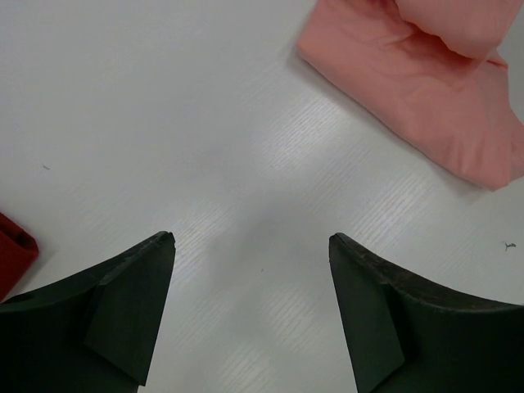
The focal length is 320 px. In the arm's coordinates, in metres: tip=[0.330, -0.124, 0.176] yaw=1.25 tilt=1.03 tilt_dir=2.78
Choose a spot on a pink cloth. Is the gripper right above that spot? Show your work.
Pink cloth: pixel (437, 89)
Spot straight below the gripper: (247, 240)
Error right in the image ≈ 0.188 m
Error up in the image ≈ 0.146 m
Image right, in the arm's axes = (cos(yaw), sin(yaw)) = (cos(1.25), sin(1.25)) = (0.315, 0.949)
Image up, in the arm's axes = (-sin(yaw), cos(yaw)) = (-0.949, 0.315)
Move = error right × image right + error up × image up = 0.188 × (0.315, 0.949) + 0.146 × (-0.949, 0.315) = (-0.079, 0.224) m
Target = tip + move = (0.330, -0.124) + (-0.079, 0.224) = (0.251, 0.100) m
Distance to move = √((-0.079)² + 0.224²) = 0.238 m
Lined up (within 0.02 m)? 0.238 ≥ 0.02, so no
